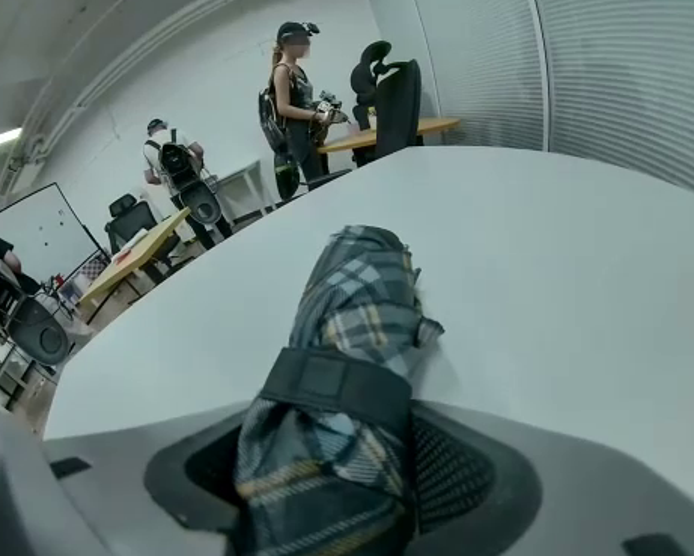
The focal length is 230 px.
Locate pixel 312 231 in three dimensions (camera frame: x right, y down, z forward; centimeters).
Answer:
(-4.7, -6.3, 30.3)

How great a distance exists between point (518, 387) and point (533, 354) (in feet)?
0.077

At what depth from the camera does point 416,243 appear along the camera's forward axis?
217mm

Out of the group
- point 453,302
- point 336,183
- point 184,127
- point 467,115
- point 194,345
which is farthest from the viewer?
point 184,127

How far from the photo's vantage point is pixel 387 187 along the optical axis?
14.31 inches

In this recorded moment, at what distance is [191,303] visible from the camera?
248 mm

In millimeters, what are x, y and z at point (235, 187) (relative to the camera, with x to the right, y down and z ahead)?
(-1461, -1198, 2706)

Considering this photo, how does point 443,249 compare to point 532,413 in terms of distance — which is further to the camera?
point 443,249

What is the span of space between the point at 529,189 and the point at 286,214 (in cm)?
37.5

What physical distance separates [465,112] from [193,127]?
2985 mm

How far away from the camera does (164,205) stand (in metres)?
2.633

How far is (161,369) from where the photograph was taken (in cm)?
17.4

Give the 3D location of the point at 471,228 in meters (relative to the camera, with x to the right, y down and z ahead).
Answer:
(0.127, -0.051, 0.213)

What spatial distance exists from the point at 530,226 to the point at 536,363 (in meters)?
0.153

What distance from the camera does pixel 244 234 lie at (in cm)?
37.1

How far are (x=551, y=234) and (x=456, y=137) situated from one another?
1.625m

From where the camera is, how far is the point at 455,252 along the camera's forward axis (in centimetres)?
19.2

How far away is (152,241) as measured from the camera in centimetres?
86.3

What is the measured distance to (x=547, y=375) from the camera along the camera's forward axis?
0.093 m

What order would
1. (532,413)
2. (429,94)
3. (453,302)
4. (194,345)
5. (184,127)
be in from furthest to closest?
(184,127) > (429,94) > (194,345) > (453,302) > (532,413)

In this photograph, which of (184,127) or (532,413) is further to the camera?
(184,127)

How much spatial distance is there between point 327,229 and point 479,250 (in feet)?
0.603

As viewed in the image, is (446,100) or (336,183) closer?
(336,183)
